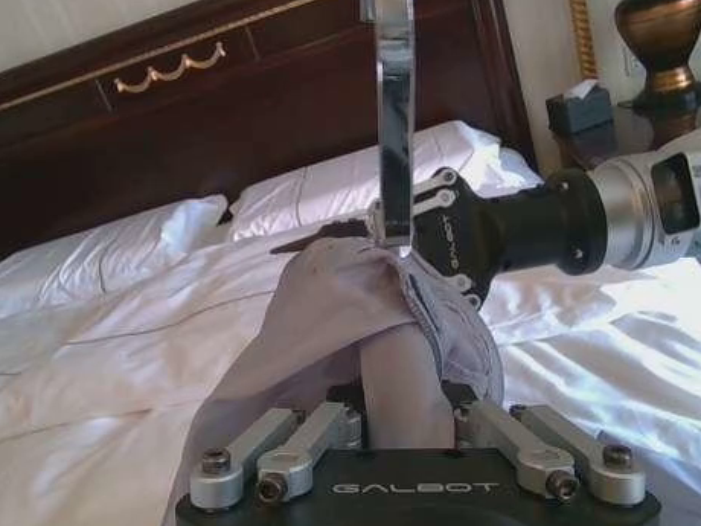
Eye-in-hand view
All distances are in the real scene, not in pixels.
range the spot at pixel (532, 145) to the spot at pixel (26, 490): 1.54 meters
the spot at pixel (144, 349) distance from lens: 1.02 meters
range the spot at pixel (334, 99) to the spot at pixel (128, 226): 0.72 meters
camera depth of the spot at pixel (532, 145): 1.80 meters
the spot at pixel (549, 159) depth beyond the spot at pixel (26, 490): 0.97 meters
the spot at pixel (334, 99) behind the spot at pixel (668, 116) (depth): 0.29 meters
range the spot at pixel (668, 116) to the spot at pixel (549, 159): 0.38 meters
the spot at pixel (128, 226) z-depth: 1.81 meters
